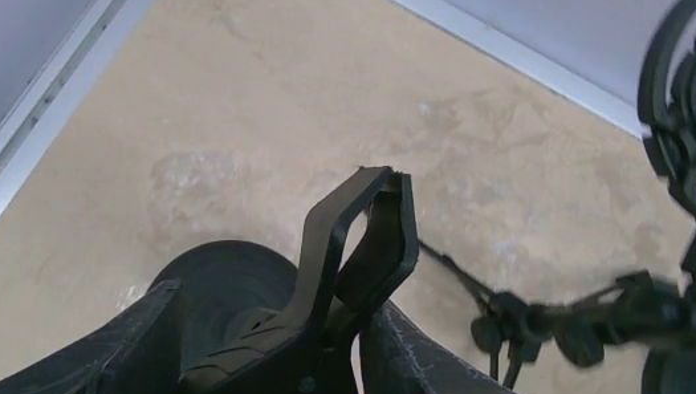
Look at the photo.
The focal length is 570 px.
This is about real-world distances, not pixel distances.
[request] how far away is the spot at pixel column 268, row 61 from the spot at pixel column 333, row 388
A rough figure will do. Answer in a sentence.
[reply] As the crow flies, the spot at pixel column 333, row 388 to the spot at pixel column 268, row 61 is 31 centimetres.
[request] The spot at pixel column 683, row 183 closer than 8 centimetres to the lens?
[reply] no
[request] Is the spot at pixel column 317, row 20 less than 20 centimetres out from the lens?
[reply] no
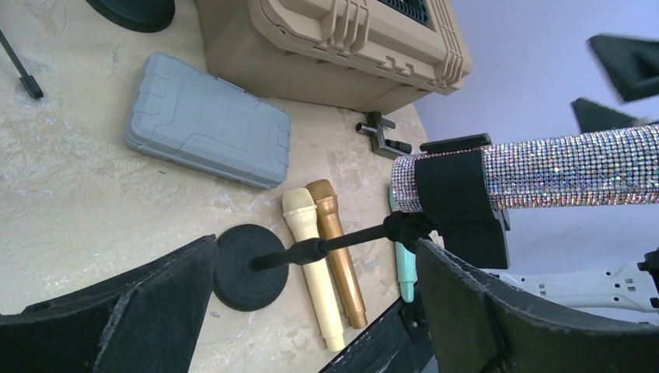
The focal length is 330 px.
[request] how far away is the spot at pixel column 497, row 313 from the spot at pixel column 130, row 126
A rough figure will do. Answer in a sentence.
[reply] As the crow flies, the spot at pixel column 130, row 126 to the spot at pixel column 497, row 313 is 38 centimetres.
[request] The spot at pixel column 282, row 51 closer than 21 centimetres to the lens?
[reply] no
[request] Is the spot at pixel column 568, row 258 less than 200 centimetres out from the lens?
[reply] yes
